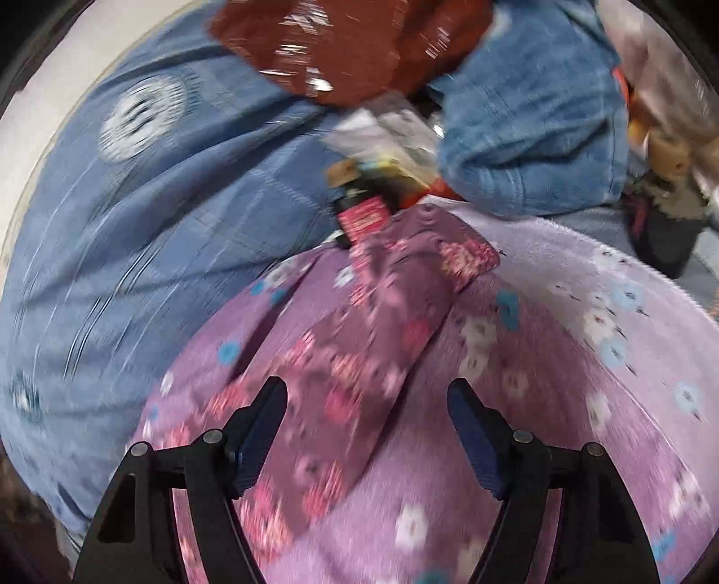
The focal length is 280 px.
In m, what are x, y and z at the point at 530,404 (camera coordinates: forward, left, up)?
(0.109, -0.079, -0.046)

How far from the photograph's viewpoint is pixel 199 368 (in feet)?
0.799

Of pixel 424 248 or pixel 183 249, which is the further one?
pixel 183 249

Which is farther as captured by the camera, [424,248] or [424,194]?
[424,194]

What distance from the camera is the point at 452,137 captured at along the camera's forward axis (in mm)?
155

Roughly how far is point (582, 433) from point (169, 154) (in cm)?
40.3

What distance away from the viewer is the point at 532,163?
143 millimetres

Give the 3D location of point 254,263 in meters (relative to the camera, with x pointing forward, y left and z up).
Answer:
(0.279, 0.120, 0.049)

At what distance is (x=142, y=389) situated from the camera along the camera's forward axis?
0.263m

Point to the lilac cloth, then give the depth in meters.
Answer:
(562, 360), 0.112 meters

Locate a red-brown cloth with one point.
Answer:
(351, 45)

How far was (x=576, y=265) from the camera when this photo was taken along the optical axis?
0.137 metres

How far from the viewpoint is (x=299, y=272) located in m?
0.274

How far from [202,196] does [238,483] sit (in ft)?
0.915

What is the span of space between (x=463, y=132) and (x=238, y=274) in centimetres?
25.2

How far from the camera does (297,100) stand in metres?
0.240

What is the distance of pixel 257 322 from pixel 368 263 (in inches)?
5.12

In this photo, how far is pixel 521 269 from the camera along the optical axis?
0.504ft

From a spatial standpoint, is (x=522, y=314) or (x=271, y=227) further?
(x=271, y=227)
